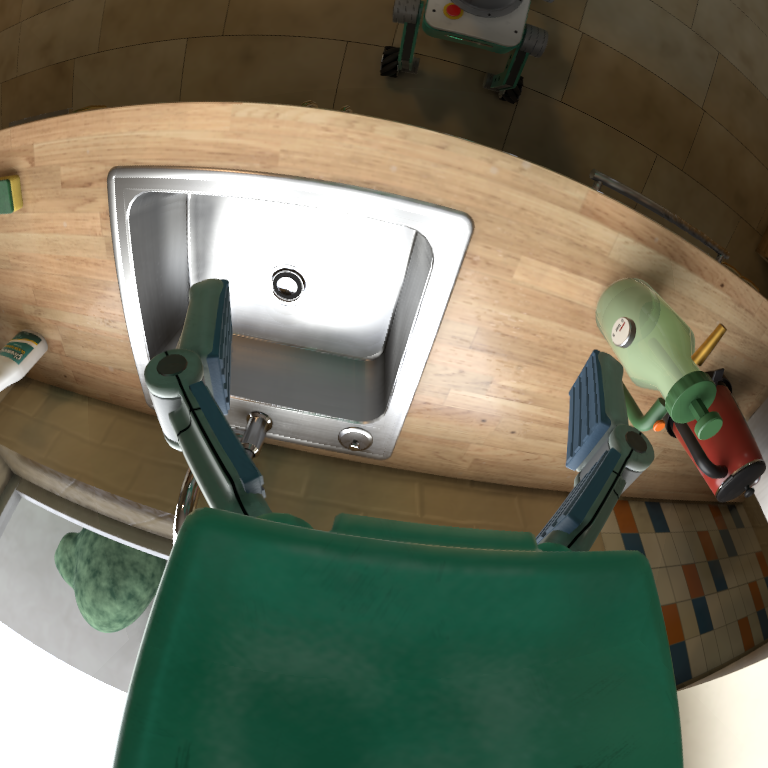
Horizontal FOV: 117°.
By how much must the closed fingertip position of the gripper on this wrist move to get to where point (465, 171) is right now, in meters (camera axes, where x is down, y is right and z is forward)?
(-0.240, 0.088, 0.273)

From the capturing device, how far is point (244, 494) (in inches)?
2.56

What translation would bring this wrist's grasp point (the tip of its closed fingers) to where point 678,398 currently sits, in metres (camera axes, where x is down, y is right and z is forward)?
(0.032, 0.316, 0.205)

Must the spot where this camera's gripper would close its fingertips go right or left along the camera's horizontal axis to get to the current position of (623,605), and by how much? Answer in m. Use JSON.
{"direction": "right", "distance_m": 0.023}

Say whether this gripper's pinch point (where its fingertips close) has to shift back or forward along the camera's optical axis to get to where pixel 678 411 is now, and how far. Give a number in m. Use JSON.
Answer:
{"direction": "forward", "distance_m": 0.217}

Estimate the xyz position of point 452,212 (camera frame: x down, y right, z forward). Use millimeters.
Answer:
(-213, 85, 432)

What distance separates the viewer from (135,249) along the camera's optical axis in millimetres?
485

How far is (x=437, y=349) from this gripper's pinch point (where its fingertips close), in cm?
45.8

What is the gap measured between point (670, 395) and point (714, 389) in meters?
0.061

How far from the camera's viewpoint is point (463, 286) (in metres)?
0.503

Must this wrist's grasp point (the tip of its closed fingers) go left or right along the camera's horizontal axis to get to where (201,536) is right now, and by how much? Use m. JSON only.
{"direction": "left", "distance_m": 0.033}

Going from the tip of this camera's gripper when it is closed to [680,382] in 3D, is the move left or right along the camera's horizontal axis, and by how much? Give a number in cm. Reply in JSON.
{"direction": "right", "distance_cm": 32.1}

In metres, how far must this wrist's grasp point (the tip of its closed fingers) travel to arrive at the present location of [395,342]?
0.555

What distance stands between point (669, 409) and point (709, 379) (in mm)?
61

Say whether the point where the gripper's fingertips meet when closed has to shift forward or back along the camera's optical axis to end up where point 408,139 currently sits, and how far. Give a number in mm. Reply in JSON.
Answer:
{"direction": "forward", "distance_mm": 252}

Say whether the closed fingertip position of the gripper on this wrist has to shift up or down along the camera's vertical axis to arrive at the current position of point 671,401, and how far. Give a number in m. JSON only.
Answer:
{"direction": "down", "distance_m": 0.036}

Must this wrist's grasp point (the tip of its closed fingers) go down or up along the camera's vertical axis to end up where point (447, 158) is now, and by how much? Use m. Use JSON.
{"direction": "up", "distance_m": 0.252}

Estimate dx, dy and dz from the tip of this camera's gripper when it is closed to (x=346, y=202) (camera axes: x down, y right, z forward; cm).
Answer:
(-21.0, -5.7, 30.6)

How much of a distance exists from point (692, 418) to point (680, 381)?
0.208ft

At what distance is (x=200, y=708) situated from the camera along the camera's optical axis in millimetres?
25
